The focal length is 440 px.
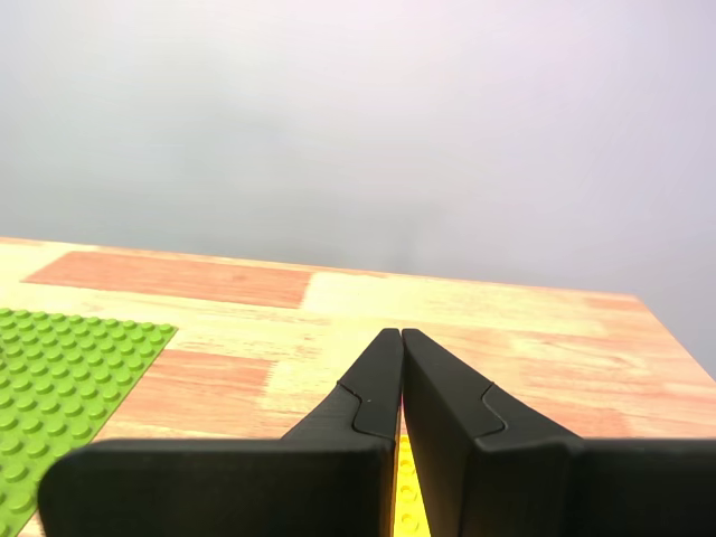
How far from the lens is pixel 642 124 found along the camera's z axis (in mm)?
861

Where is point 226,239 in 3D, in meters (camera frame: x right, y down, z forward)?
(-0.332, -0.068, 1.055)

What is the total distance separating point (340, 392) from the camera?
71mm

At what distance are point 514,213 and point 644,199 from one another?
0.270m

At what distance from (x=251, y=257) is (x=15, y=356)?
0.734m

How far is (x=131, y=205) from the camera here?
3.395 ft

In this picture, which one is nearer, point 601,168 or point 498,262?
point 601,168

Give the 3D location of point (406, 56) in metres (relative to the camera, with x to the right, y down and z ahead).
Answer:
(0.079, -0.408, 0.844)

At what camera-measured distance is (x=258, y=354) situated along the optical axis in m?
0.365

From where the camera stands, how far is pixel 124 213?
1045 mm

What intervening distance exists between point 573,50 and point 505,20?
140mm

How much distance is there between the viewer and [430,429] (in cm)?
7.7

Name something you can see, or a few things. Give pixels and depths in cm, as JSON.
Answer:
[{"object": "yellow brick", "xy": [405, 492], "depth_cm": 25.8}]

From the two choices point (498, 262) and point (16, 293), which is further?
point (498, 262)

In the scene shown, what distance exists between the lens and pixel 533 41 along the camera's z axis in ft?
2.671

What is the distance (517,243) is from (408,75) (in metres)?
0.433

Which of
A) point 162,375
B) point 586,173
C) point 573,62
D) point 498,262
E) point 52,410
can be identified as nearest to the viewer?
point 52,410

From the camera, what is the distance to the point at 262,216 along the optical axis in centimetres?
102.1
